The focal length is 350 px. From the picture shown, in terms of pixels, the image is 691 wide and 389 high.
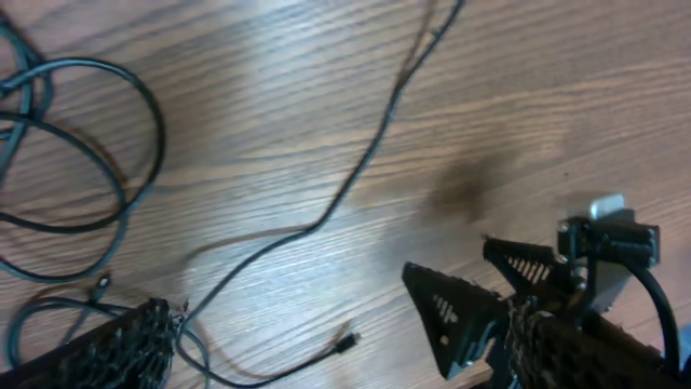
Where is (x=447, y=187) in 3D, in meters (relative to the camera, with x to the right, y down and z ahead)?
(0.093, -0.007, 0.324)

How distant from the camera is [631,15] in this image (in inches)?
12.26

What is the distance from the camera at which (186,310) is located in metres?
0.295

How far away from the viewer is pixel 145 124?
0.234 m

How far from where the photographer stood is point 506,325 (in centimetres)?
20.8

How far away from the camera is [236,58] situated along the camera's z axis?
0.772 feet

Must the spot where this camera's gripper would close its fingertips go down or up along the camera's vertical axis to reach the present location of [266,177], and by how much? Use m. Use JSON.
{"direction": "up", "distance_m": 0.047}

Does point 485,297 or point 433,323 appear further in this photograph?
point 433,323

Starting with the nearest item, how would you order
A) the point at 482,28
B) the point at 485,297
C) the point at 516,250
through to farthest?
the point at 485,297 < the point at 482,28 < the point at 516,250

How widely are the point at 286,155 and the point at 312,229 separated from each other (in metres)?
0.069

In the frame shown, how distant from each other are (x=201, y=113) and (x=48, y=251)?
0.147 meters

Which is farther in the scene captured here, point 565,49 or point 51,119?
point 565,49

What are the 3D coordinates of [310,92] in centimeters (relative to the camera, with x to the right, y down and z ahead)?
(-2.7, -7.5, 25.7)

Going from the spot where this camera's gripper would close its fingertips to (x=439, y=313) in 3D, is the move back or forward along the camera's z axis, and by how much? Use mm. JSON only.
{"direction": "forward", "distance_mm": 145}

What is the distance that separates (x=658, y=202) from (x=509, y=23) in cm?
32.0

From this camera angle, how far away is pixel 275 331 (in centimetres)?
33.0

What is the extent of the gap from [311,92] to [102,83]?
0.440ft

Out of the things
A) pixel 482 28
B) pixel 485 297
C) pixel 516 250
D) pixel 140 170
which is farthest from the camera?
pixel 516 250

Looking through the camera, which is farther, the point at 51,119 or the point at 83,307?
the point at 83,307

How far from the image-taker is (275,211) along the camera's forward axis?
28.4 centimetres

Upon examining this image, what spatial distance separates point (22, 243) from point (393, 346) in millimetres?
337

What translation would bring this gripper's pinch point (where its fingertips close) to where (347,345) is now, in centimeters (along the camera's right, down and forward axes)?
(0.1, 12.1, 26.7)

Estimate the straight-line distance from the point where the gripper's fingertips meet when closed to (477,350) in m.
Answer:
0.153

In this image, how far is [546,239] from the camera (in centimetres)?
38.8

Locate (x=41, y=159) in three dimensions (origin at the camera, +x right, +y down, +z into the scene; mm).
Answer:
(-197, -23, 225)

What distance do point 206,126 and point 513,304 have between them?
0.762 ft

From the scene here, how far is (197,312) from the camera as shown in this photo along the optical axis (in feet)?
0.979
